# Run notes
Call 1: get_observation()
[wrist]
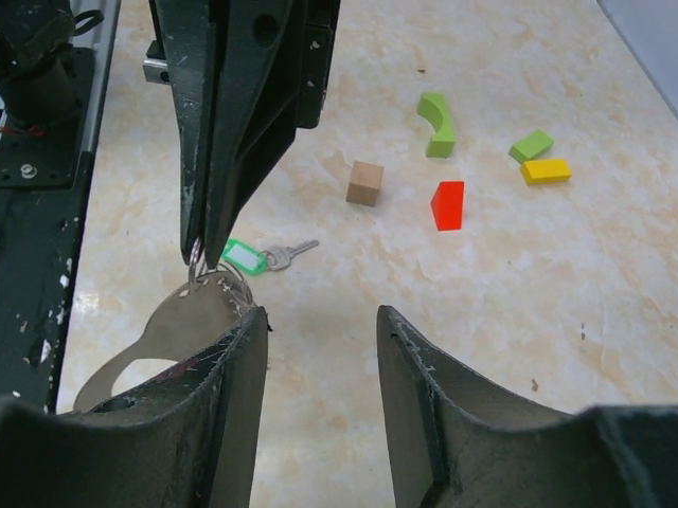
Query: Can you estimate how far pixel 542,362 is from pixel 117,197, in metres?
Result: 0.421
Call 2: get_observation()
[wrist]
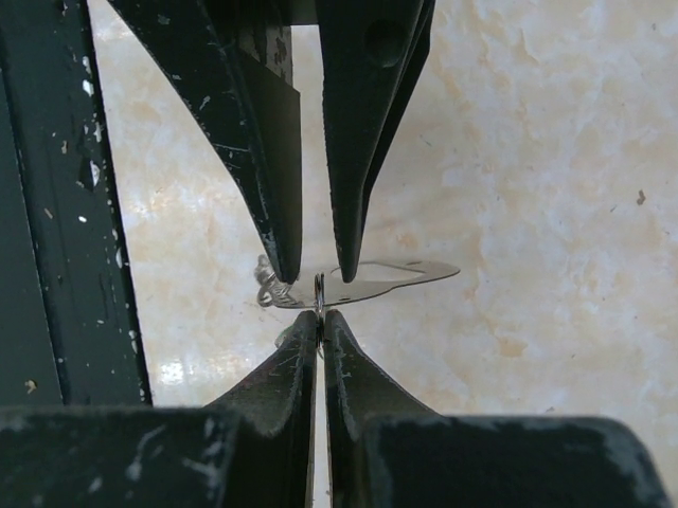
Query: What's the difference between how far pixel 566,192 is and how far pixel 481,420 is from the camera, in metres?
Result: 0.300
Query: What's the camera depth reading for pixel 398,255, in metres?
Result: 0.339
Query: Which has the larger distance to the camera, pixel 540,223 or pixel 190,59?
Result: pixel 540,223
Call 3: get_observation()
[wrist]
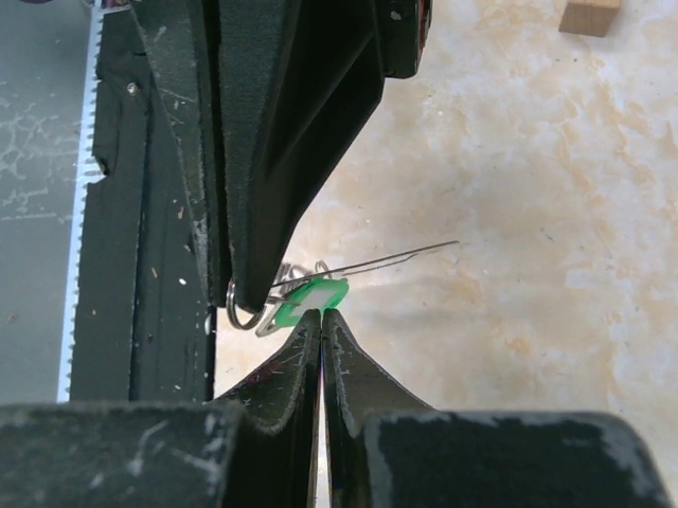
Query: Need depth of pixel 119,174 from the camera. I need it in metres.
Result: 0.370
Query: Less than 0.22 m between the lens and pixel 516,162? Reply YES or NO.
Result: NO.
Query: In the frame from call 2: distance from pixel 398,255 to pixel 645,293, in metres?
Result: 0.187
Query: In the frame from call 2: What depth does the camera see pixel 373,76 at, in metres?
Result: 0.088
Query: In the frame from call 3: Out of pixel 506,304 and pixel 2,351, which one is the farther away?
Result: pixel 2,351
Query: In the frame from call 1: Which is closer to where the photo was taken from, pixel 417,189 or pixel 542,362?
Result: pixel 542,362
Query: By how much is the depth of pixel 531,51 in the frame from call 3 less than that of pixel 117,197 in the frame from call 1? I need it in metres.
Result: 0.122
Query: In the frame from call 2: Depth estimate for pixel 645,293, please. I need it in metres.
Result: 0.340
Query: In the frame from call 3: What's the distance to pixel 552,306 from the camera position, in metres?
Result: 0.286
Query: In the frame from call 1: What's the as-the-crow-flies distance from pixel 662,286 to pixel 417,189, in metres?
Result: 0.263
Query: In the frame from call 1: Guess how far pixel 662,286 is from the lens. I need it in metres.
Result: 0.458
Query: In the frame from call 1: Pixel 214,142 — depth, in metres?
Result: 0.151
